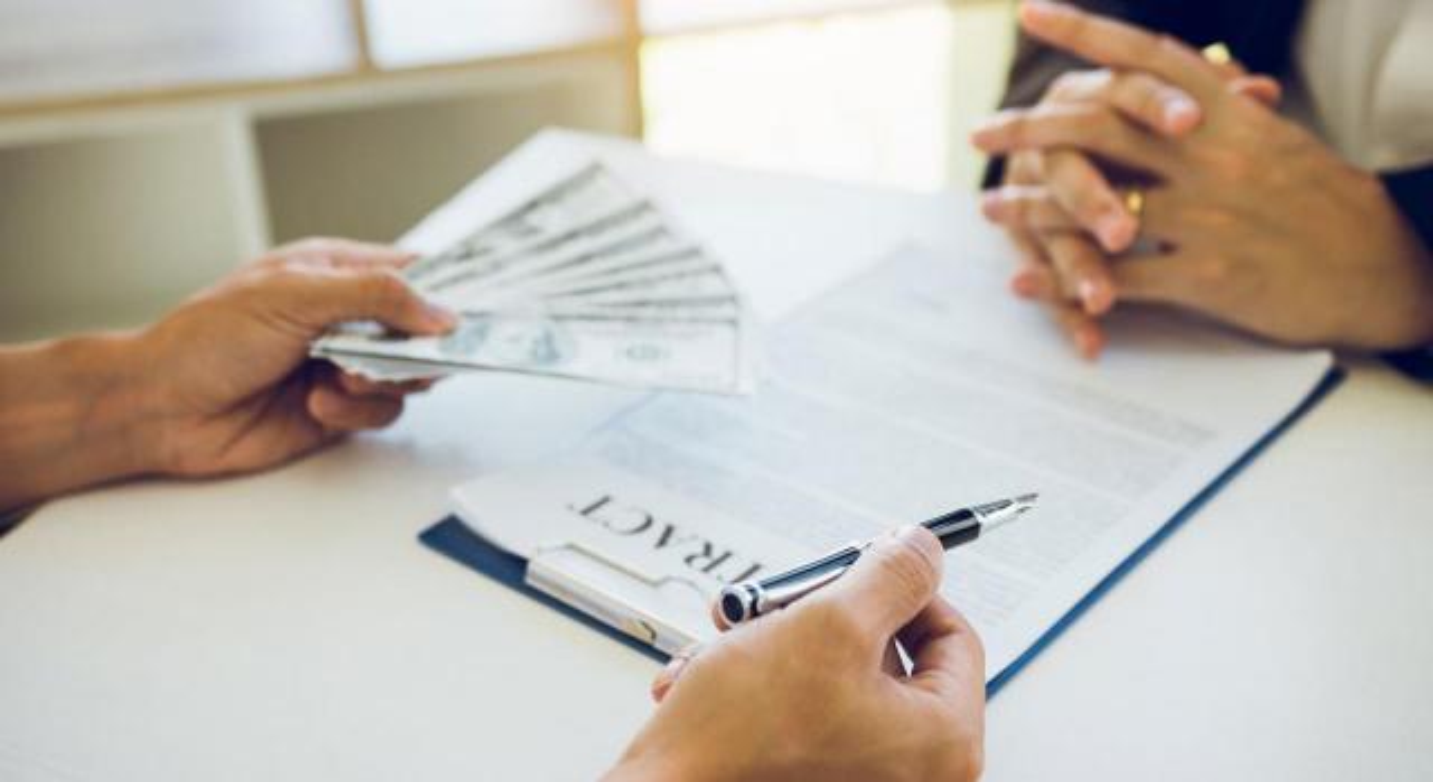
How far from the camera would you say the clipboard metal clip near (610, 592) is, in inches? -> Approximately 27.3 in
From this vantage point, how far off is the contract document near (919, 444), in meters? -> Approximately 0.771 m
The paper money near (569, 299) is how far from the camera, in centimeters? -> Approximately 81.1 cm
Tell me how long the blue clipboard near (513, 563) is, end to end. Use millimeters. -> Approximately 329 mm
